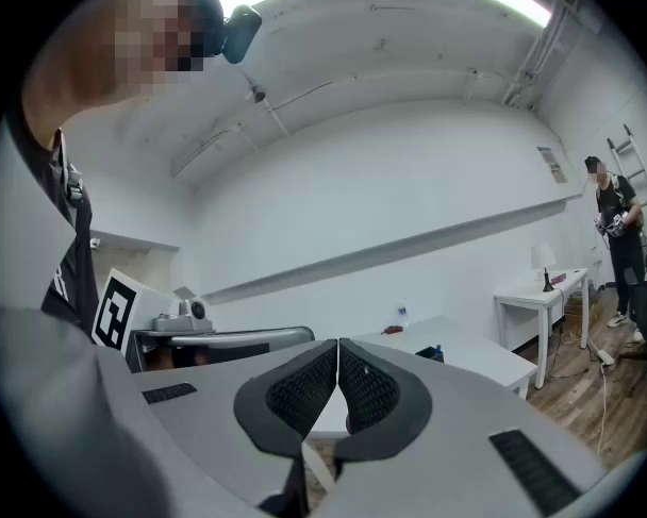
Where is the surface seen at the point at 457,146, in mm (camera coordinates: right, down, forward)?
(1304, -1135, 1102)

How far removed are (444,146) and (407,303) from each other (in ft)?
5.112

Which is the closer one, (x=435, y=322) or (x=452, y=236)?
(x=435, y=322)

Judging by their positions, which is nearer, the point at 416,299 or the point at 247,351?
the point at 247,351

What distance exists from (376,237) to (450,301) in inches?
33.76

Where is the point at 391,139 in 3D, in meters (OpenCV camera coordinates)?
(0.639, -1.161, 1.274)

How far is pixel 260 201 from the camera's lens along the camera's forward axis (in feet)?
5.020

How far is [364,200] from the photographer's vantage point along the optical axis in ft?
4.106

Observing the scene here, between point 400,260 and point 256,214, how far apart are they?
141.0 cm

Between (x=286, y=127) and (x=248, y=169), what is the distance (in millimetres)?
664

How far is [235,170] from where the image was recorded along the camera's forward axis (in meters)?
1.752

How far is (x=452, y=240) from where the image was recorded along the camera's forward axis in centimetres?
116.8

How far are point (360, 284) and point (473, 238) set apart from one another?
3.719 ft

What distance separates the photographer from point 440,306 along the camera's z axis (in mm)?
1133

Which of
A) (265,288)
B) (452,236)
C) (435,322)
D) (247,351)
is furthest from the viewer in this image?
(265,288)

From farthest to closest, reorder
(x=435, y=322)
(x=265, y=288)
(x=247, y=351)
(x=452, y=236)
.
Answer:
(x=265, y=288), (x=452, y=236), (x=435, y=322), (x=247, y=351)

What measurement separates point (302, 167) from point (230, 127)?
3.482ft

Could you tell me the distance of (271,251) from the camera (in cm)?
140.5

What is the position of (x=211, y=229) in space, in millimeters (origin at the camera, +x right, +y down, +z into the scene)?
(-1340, -357, 1703)

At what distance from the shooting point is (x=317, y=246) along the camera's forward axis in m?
1.299

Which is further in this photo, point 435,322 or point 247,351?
point 435,322

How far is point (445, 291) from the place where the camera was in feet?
3.727

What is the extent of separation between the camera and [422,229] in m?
1.111
